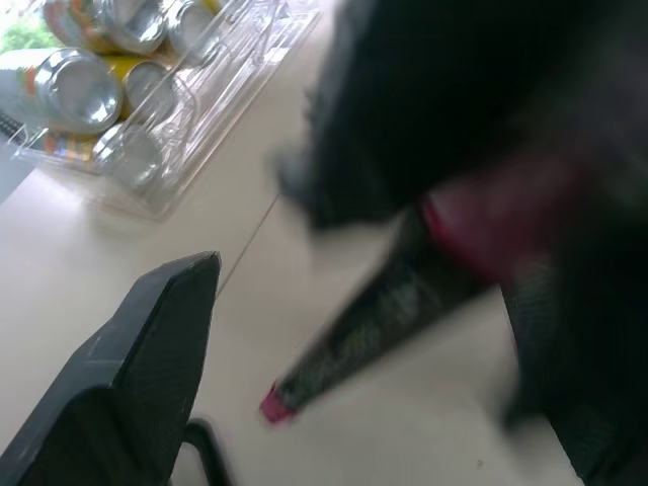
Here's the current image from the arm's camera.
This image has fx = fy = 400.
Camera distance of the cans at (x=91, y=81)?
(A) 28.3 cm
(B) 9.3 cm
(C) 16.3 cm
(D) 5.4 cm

(A)

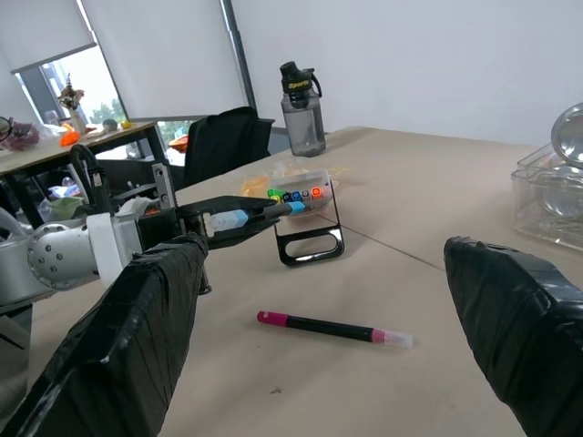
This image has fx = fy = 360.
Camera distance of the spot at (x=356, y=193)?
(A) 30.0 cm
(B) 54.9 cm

(B)

